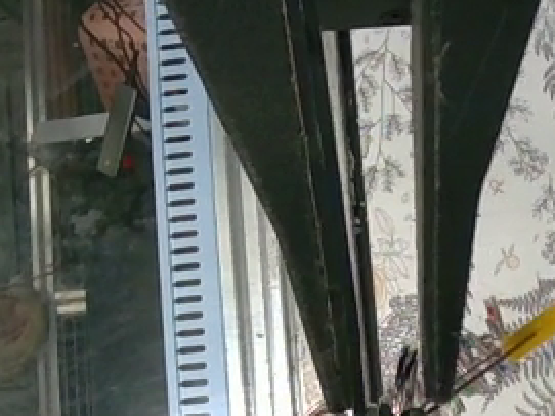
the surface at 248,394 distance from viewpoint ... 51.2 cm
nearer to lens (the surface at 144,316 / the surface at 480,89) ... the surface at 480,89
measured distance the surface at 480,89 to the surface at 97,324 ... 46.7 cm
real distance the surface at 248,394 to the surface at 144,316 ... 8.8 cm
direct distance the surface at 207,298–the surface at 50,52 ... 20.9 cm
